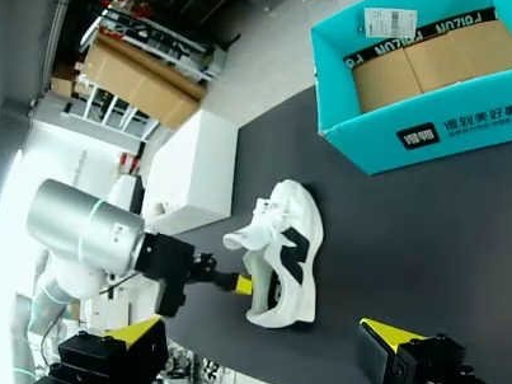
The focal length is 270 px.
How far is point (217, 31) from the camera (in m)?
3.75
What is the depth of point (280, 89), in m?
2.04
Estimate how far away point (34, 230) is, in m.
0.28
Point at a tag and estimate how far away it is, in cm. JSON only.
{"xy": [384, 23], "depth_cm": 37.1}
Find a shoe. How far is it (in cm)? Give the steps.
Location: (282, 239)
Opposite edges: (262, 199), (300, 320)
Size in pixels = √((300 - 262)² + (320 - 199)²) = 127 px
Actual size ≈ 23.7 cm
Depth = focal length · actual size / size in pixels = 270 · 23.7 / 127 = 50.4 cm
